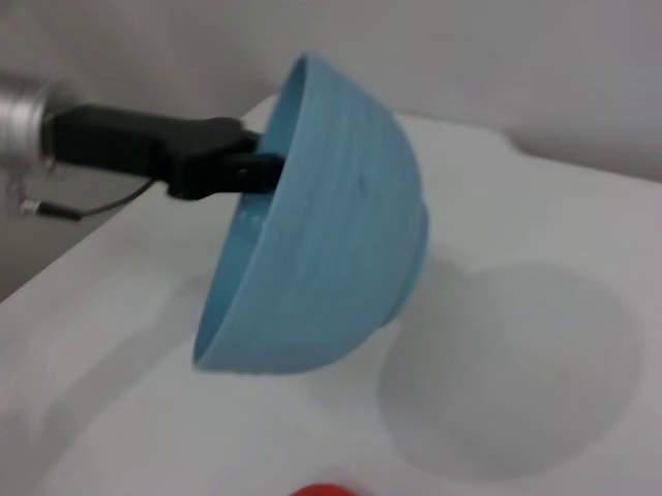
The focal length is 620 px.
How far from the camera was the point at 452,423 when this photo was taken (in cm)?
34.9

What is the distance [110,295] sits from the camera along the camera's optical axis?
24.49 inches

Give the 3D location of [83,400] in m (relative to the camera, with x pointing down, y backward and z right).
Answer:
(0.123, -0.514, -0.207)

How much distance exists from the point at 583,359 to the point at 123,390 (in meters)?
0.345

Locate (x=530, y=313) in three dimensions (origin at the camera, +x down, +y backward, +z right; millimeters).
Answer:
(39, -385, 118)

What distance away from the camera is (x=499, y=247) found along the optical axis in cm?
44.1

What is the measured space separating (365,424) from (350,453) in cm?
2.0

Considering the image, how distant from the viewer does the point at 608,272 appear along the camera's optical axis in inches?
15.21

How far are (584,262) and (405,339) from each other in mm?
123

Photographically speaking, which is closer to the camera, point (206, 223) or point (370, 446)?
point (370, 446)

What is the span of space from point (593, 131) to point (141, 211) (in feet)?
1.618

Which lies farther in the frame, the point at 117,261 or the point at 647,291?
the point at 117,261

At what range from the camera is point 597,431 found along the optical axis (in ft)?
1.029

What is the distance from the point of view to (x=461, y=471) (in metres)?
0.326

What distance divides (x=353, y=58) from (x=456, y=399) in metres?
0.416

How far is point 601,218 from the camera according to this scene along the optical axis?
16.63 inches

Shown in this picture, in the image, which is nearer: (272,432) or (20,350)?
(272,432)

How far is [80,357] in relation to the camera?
0.564 metres

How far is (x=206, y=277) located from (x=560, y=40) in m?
0.349

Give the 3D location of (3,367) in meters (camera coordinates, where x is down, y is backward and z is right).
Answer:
(0.113, -0.607, -0.321)

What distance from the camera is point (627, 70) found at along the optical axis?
16.75 inches
